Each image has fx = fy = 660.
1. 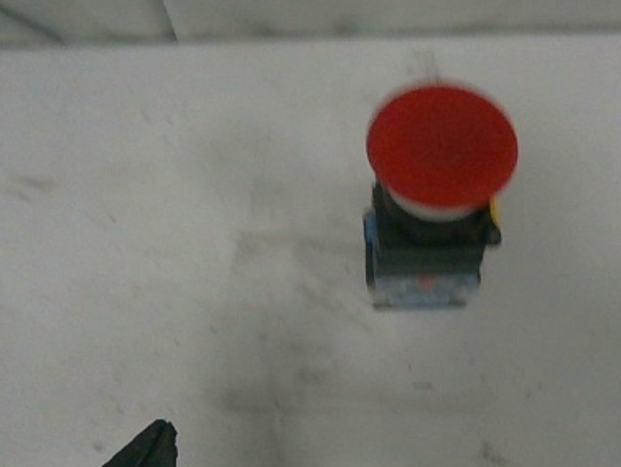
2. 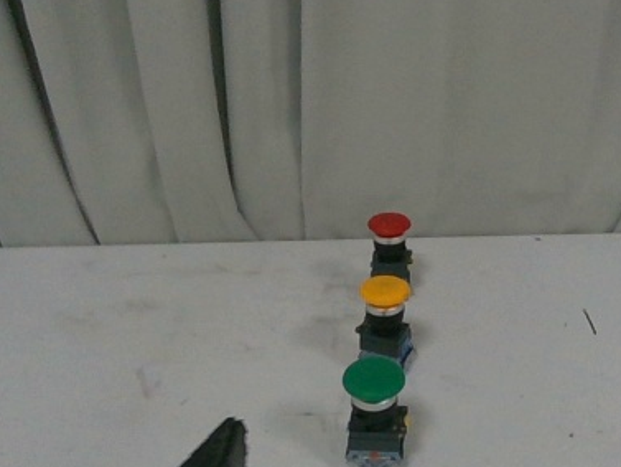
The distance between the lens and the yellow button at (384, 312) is 47.6 cm.
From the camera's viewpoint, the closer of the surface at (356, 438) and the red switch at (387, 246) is the surface at (356, 438).
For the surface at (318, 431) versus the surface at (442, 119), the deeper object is the surface at (442, 119).
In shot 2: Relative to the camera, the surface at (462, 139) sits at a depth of 62.7 cm.
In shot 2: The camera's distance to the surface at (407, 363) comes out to 51.7 cm.
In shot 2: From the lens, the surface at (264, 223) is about 70.7 cm away.
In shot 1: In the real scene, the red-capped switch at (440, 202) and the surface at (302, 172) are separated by 10.1 cm, point to point.
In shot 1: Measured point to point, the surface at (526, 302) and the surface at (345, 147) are 9.0 cm apart.
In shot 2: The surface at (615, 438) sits 42.6 cm from the camera.
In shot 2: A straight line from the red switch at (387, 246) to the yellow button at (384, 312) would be 10.9 cm long.
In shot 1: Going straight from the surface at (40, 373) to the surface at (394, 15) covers 18.6 cm.
